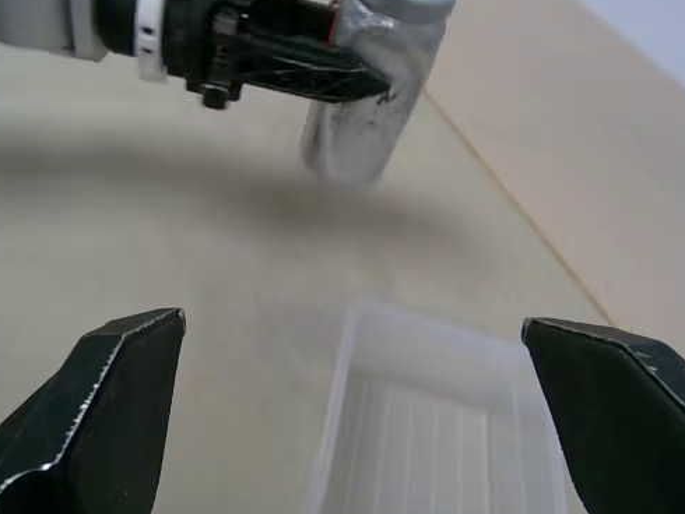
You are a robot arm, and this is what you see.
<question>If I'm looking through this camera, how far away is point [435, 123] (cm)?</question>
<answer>46.7 centimetres</answer>
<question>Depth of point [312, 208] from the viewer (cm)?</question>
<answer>35.2 centimetres</answer>
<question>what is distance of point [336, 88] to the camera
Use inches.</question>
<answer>10.6 inches</answer>
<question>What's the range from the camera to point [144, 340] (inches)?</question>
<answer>3.1 inches</answer>
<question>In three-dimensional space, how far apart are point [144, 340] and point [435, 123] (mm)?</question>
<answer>420 millimetres</answer>
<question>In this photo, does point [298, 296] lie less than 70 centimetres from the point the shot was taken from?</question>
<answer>Yes</answer>
